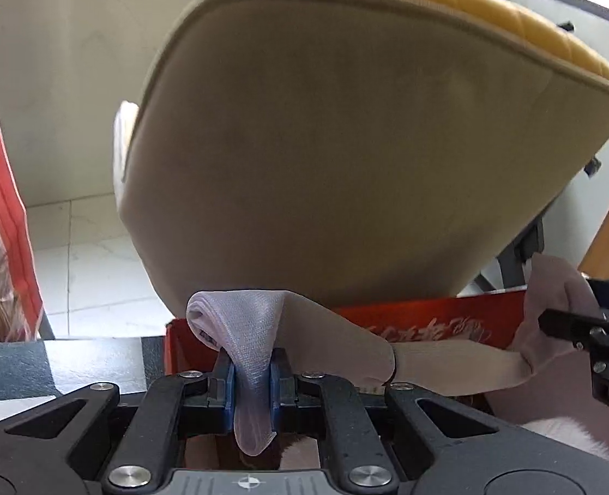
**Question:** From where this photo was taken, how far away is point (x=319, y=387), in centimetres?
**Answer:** 10.0 cm.

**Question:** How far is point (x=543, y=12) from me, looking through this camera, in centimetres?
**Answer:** 104.5 cm.

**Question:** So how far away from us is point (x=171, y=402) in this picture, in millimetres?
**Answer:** 84 mm.

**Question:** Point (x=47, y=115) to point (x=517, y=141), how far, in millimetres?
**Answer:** 1431 mm.

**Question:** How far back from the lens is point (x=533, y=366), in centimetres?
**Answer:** 22.2 cm.

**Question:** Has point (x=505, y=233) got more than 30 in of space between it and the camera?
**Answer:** Nope.

